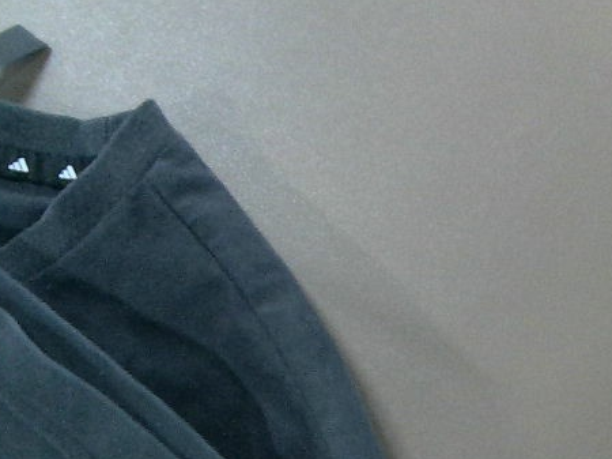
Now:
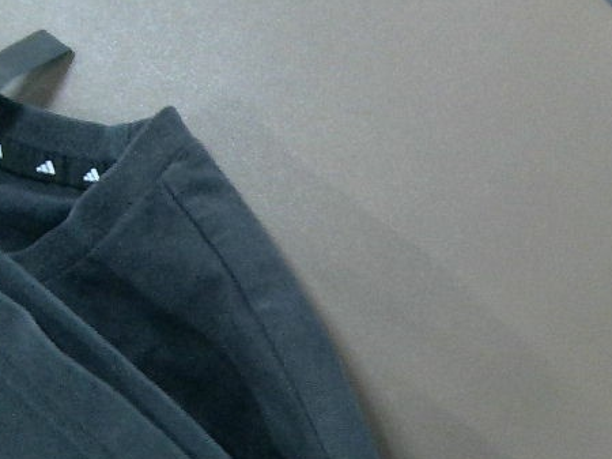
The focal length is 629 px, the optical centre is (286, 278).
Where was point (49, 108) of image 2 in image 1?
[23, 104]
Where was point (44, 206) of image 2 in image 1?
[17, 205]
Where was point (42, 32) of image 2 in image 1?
[17, 27]
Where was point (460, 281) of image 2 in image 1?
[473, 275]
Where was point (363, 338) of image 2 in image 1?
[366, 341]
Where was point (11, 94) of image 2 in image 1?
out of view
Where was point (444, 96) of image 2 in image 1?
[448, 75]
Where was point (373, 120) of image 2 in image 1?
[371, 104]
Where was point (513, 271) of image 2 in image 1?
[533, 263]
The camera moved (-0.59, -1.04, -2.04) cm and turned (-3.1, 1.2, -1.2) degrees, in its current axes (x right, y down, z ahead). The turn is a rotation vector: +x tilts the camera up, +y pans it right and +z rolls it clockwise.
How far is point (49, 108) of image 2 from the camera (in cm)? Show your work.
Match in image 1: (23, 104)
Lens distortion: small
Without the rotation = (23, 104) rotated by (3.1, -1.2, 1.2) degrees = (7, 59)
Shift in y = 59 - 108 = -49 px
Pixels from centre = 59 - 278 = -219 px
Depth = (focal length × move down - pixels from centre × move ahead) / shift = (629 × (-1.04) - (-219) × (-2.04)) / (-49) = (-654.16 - 446.76) / (-49) = -1100.92 / (-49) = 22.5 cm
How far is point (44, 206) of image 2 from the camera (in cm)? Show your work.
Match in image 1: (17, 205)
Lens distortion: small
Without the rotation = (17, 205) rotated by (3.1, -1.2, 1.2) degrees = (1, 164)
Shift in x = 1 - 44 = -43 px
Pixels from centre = 1 - 286 = -285 px
Depth = (focal length × move right - pixels from centre × move ahead) / shift = (629 × (-0.59) - (-285) × (-2.04)) / (-43) = (-371.11 - 581.4) / (-43) = -952.51 / (-43) = 22.2 cm
